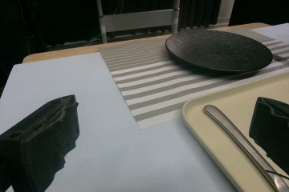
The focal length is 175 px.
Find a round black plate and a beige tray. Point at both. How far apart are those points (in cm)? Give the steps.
Round black plate: at (219, 50), depth ≈ 38.1 cm
Beige tray: at (235, 104), depth ≈ 24.4 cm
Gap in the image plane ≈ 11.9 cm
Depth gap = 38.1 - 24.4 = 13.7 cm
Straight-line distance = sqrt(gap in the image plane^2 + depth gap^2) = sqrt(11.9^2 + 13.7^2) = 18.1 cm
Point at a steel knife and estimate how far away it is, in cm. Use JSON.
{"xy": [242, 145], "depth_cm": 18.7}
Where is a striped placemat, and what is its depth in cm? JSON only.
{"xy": [154, 82], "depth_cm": 29.5}
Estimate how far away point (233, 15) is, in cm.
141.9
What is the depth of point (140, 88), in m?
0.279
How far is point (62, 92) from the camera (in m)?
0.270
